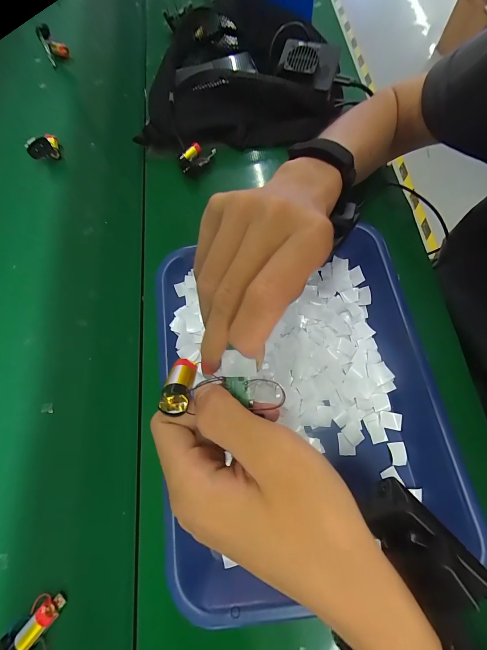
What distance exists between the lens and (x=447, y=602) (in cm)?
13.2

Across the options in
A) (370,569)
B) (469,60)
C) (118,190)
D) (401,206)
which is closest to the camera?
(370,569)

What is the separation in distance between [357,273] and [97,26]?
717 millimetres

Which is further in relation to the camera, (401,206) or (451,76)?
(401,206)

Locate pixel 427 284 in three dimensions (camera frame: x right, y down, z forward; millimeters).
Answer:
(231, -51, 344)

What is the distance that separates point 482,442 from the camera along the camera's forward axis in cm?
28.3

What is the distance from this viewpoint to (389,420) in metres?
0.264

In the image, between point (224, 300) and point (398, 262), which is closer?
point (224, 300)

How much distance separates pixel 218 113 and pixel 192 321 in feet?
0.982

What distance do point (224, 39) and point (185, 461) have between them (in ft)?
1.960

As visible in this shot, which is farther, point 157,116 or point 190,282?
point 157,116

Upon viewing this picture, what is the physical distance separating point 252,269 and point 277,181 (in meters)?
0.096

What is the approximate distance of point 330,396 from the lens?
0.276m

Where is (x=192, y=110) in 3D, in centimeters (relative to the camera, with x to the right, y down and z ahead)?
(-7.0, -29.3, 37.4)

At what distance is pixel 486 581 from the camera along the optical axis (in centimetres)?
15.0

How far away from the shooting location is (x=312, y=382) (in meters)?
0.278

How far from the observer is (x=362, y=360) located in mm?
282

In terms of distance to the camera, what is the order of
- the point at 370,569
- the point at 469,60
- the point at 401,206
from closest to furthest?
the point at 370,569 < the point at 469,60 < the point at 401,206

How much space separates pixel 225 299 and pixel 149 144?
39.1 centimetres

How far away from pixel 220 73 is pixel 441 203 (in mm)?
465

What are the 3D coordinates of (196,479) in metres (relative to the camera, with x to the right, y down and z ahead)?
(-0.020, 0.066, 0.118)

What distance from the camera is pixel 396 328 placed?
0.929 feet

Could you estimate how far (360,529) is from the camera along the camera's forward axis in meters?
0.116
